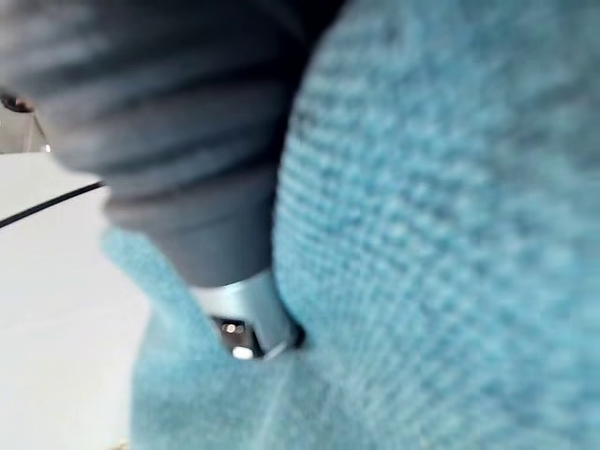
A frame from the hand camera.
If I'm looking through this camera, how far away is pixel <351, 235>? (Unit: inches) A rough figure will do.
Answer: Roughly 4 inches from the viewpoint.
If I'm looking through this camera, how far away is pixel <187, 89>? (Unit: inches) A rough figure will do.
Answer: Roughly 3 inches from the viewpoint.
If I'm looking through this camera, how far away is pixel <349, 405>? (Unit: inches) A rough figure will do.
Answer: Roughly 4 inches from the viewpoint.
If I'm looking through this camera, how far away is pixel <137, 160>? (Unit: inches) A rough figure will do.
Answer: Roughly 4 inches from the viewpoint.
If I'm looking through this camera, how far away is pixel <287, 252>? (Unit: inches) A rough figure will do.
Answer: Roughly 3 inches from the viewpoint.
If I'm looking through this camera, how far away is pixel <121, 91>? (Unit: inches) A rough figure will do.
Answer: Roughly 3 inches from the viewpoint.
